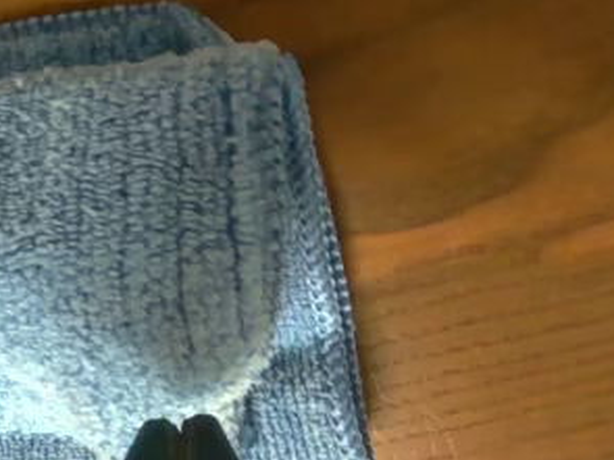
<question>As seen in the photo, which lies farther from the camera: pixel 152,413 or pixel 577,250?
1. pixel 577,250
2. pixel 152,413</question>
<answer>1</answer>
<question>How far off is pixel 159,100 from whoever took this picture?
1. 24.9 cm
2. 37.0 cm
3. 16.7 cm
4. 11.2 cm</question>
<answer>4</answer>
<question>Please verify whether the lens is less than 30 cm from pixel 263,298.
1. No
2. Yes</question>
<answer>2</answer>
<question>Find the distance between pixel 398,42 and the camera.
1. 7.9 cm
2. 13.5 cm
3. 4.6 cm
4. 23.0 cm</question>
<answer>2</answer>
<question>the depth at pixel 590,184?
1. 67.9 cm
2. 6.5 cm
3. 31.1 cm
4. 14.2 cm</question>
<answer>4</answer>
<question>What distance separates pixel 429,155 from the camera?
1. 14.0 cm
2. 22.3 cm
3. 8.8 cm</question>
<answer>1</answer>
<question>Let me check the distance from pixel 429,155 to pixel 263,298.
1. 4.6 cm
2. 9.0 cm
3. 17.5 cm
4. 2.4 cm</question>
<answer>1</answer>
